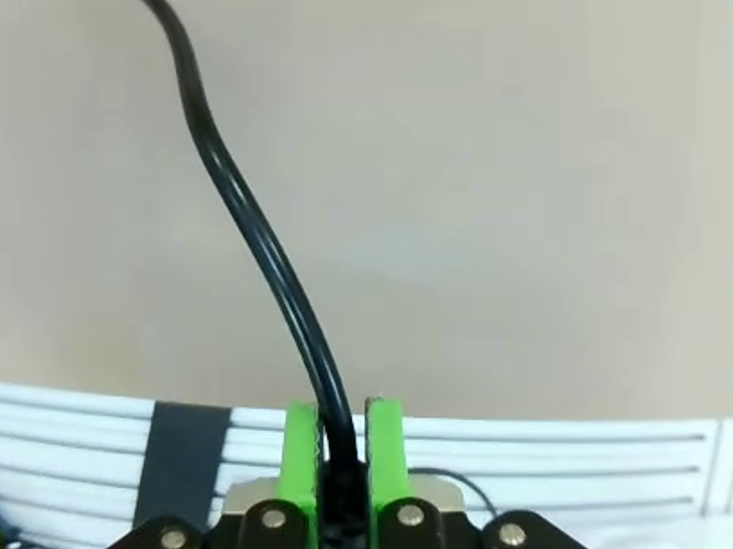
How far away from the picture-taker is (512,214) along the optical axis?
1.145 ft

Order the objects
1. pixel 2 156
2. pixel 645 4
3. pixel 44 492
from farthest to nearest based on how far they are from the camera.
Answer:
pixel 44 492 > pixel 645 4 > pixel 2 156

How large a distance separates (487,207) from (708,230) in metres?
0.14

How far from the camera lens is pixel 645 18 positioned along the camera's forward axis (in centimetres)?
35.0

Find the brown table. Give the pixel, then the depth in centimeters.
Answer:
(561, 92), 34.8 centimeters

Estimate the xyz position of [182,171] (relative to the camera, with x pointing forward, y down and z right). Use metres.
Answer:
(0.335, -0.055, -0.098)

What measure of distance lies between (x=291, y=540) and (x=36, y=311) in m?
0.29

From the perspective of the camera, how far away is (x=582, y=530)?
1.659ft

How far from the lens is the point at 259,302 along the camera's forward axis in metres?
0.34

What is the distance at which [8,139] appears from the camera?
32.6cm

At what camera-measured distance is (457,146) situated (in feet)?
1.13

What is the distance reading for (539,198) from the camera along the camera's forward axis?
0.35 m

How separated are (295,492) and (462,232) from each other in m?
0.25

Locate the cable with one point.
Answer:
[239,191]

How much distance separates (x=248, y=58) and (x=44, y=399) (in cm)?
32.1

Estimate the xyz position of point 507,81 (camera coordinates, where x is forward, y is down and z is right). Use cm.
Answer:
(34.5, -10.7, 7.9)

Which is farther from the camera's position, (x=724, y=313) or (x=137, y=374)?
(x=724, y=313)

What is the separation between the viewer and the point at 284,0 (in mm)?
334

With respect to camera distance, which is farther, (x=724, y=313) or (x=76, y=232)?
(x=724, y=313)
